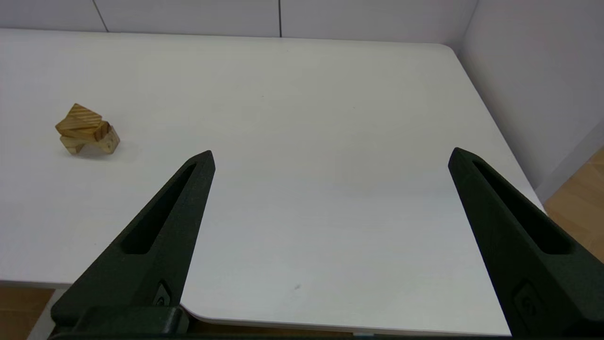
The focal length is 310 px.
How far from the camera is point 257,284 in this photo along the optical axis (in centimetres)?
29.6

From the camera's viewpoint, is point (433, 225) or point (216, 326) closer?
point (216, 326)

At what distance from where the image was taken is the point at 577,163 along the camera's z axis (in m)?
0.376

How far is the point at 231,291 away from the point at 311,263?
0.271 feet

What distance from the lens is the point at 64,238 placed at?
1.079 ft

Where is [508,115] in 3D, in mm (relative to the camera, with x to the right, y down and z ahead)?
(333, -92, 488)

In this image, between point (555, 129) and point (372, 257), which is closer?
point (372, 257)

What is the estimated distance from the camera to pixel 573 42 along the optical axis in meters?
0.371

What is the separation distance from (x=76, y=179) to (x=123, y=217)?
104 mm

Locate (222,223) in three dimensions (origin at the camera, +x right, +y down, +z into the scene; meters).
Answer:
(-0.090, 0.058, 0.344)

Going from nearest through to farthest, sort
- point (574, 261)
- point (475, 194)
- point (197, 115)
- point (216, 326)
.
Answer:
point (574, 261)
point (475, 194)
point (216, 326)
point (197, 115)

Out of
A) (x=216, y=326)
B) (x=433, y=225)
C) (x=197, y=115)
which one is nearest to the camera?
(x=216, y=326)

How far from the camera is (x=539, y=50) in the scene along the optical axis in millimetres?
427

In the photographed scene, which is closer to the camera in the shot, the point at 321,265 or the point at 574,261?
the point at 574,261

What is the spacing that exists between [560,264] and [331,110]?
0.444 metres

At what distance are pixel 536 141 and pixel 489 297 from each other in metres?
0.258

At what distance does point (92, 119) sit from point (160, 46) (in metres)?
0.322

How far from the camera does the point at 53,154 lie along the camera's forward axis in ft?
1.378

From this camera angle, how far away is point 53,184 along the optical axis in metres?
0.382

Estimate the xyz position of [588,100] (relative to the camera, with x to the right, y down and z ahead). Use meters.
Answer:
(0.327, -0.082, 0.347)

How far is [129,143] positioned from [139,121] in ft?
0.171

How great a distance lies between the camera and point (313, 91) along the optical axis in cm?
53.5

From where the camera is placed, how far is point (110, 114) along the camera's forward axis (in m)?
0.487
